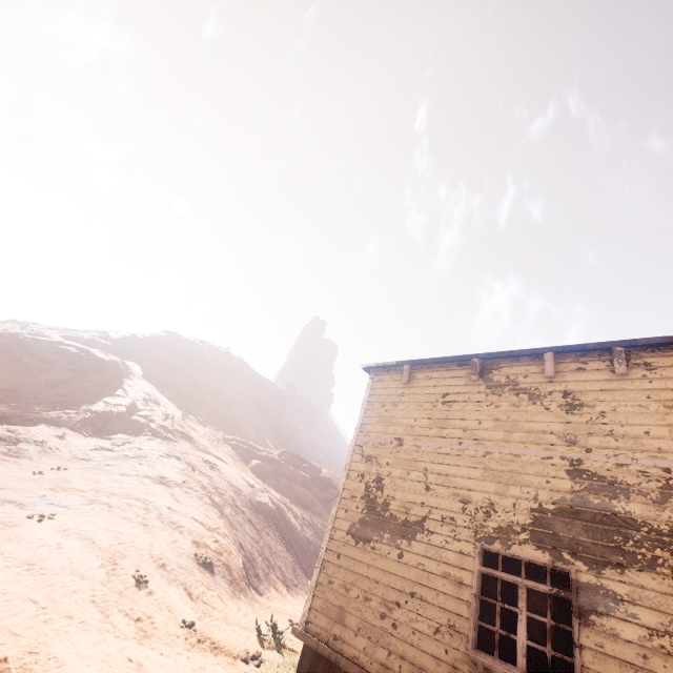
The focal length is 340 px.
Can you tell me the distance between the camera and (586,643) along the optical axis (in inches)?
176

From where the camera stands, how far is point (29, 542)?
8148mm

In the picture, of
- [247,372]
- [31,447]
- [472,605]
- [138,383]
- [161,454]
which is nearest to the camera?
[472,605]

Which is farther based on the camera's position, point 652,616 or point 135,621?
point 135,621

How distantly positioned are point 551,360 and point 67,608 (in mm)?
10543

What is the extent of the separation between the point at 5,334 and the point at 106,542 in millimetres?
27495

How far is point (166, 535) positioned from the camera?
37.5 feet

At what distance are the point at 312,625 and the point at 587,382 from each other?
7115 millimetres

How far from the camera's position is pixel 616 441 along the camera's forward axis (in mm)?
5516

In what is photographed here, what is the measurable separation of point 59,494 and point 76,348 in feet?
71.6

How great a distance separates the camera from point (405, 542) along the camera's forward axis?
656 cm

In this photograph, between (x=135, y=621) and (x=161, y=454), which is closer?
(x=135, y=621)

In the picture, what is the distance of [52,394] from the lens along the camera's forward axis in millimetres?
23953

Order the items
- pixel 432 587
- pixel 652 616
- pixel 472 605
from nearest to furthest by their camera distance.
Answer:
pixel 652 616
pixel 472 605
pixel 432 587

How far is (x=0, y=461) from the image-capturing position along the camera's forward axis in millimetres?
14602

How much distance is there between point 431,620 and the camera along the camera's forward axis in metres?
5.59

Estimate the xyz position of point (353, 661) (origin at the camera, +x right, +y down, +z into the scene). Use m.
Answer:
(0.30, 5.70, 5.89)

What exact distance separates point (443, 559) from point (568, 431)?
319 cm

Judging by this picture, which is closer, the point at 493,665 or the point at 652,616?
the point at 652,616

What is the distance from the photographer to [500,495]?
6.06 meters

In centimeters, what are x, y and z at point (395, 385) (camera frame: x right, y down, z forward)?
(159, 131, 900)

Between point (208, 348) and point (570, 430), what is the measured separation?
51.2m

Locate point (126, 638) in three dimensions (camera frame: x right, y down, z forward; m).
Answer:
(-3.99, 5.75, 6.40)
